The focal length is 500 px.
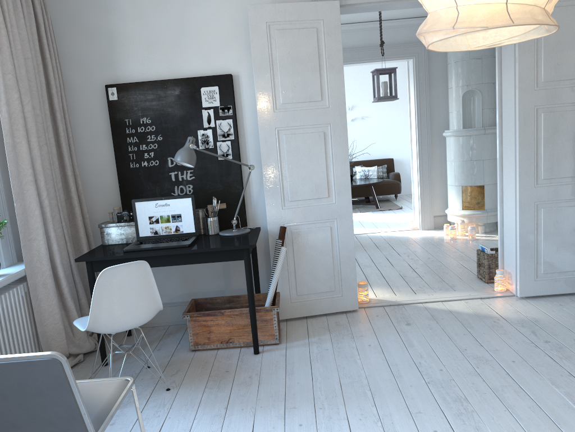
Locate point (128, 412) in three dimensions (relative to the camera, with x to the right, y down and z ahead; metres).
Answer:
(-0.87, 1.02, 2.74)

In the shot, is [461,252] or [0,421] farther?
[461,252]

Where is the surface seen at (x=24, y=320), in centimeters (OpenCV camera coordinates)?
(-163, 59, 309)

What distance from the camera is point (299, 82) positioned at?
3.63 metres

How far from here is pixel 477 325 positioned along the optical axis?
3501 mm

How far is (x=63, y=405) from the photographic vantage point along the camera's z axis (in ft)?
5.39

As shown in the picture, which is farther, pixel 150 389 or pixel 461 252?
pixel 461 252

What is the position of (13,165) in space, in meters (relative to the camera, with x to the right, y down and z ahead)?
(-1.63, -0.36, 2.97)

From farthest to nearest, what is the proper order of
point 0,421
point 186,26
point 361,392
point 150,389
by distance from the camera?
1. point 186,26
2. point 150,389
3. point 361,392
4. point 0,421

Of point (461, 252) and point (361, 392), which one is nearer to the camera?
point (361, 392)

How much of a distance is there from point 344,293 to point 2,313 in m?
2.35

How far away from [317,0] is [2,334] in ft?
9.91

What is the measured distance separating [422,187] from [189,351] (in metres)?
4.45

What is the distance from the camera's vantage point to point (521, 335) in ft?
10.8

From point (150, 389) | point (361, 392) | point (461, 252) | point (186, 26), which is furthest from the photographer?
point (461, 252)

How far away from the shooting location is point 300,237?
381cm

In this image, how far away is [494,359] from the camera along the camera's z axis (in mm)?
2994

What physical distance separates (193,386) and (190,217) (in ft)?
3.84

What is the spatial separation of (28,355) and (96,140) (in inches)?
102

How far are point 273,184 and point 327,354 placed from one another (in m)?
1.29

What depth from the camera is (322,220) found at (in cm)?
382

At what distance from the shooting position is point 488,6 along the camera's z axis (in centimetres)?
109

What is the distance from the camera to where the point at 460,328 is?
349 centimetres
